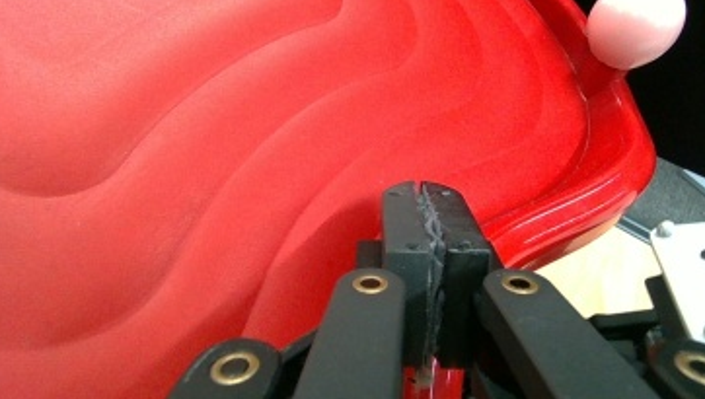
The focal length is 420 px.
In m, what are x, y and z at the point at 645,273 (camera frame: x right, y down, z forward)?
(0.345, 0.087, 0.474)

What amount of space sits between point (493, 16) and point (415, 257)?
0.136 metres

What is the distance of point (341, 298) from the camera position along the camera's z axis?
69mm

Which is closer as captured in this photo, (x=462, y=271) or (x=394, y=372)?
(x=394, y=372)

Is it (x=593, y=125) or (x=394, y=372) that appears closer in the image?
(x=394, y=372)

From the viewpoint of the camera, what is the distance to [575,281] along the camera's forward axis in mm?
464

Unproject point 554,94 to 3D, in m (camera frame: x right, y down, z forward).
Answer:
(0.083, -0.043, 0.169)

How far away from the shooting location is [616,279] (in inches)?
18.40

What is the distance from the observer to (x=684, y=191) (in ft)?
4.083

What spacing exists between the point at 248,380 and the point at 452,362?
1.77 inches

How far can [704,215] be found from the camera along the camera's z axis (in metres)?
1.193

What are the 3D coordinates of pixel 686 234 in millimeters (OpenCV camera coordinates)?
(116, 12, 139)

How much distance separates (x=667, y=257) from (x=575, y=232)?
40mm

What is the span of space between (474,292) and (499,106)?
3.99 inches

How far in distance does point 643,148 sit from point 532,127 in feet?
0.126

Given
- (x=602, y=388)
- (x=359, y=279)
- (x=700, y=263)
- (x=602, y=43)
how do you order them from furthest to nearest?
(x=602, y=43), (x=700, y=263), (x=359, y=279), (x=602, y=388)

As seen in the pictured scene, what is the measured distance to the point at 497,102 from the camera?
0.158 metres

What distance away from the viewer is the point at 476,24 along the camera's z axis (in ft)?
0.551

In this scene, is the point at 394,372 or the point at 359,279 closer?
the point at 394,372

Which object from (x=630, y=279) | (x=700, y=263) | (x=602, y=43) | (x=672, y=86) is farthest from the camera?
(x=672, y=86)

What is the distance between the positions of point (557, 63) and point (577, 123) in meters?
0.028

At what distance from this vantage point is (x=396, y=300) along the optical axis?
67mm

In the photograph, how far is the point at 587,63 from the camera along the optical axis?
0.171 metres
